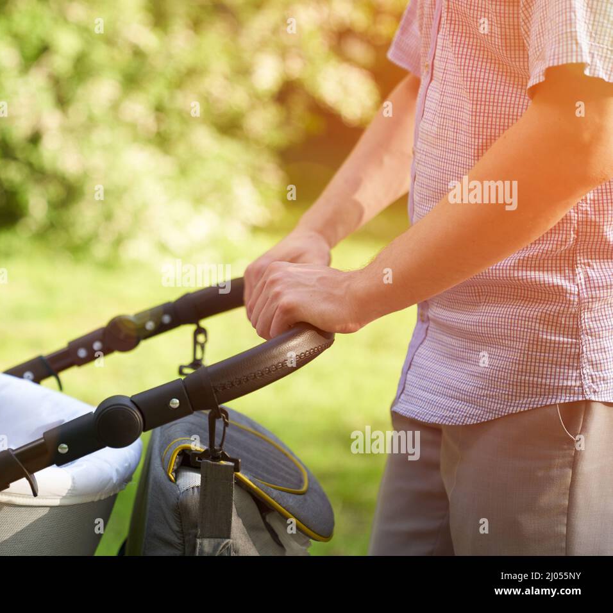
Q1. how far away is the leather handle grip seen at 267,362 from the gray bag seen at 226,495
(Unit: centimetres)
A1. 12.6 cm.

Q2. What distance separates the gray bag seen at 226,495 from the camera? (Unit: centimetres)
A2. 106.1 cm.

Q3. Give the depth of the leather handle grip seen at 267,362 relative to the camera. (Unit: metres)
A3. 1.015 m.

